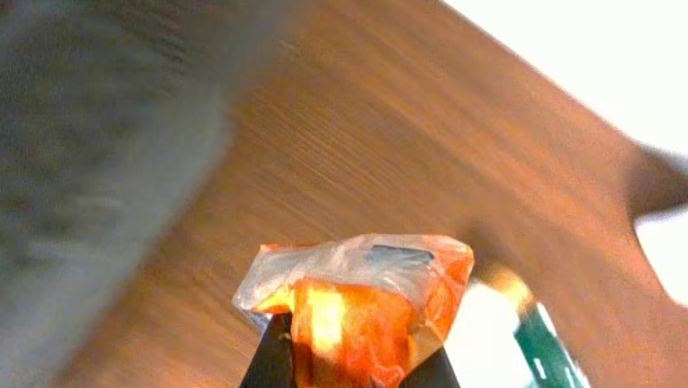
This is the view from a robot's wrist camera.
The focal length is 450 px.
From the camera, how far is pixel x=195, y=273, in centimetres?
roughly 43.2 cm
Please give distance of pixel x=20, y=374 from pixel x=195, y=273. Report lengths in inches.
roughly 6.2 in
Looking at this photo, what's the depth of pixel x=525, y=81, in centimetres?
roughly 52.5 cm
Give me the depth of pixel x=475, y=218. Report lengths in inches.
roughly 19.3 in
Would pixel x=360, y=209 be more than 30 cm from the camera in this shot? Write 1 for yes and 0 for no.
1
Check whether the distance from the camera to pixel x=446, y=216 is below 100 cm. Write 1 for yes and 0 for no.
1
